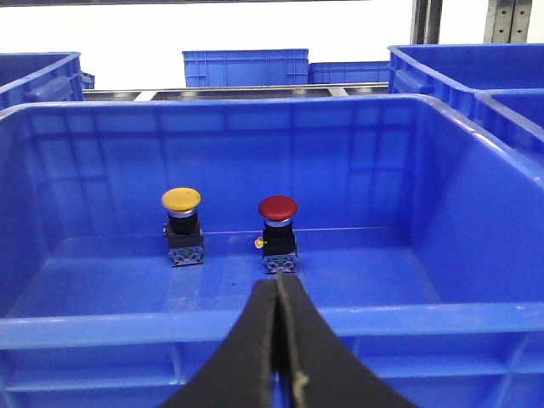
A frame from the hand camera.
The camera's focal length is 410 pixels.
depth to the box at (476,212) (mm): 322
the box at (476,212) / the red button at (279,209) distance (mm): 164
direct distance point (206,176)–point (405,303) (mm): 234
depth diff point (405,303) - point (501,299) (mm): 86
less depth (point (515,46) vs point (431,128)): point (431,128)
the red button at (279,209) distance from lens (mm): 387
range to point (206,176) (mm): 445
